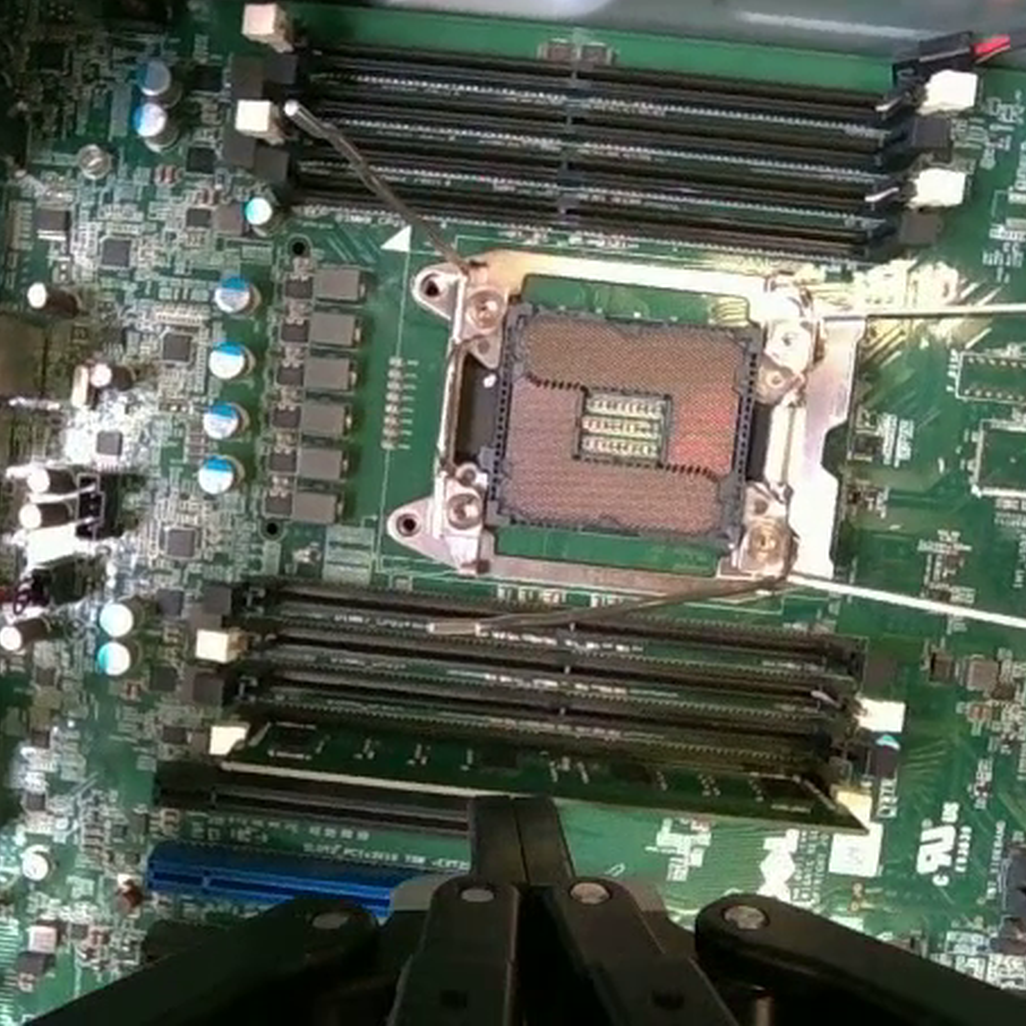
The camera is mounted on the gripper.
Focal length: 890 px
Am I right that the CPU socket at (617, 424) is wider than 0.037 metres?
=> Yep
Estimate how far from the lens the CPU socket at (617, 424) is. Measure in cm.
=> About 20.9 centimetres.
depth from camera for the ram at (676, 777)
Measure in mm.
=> Looks like 199 millimetres.
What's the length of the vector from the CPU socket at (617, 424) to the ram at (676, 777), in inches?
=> Looks like 3.2 inches.
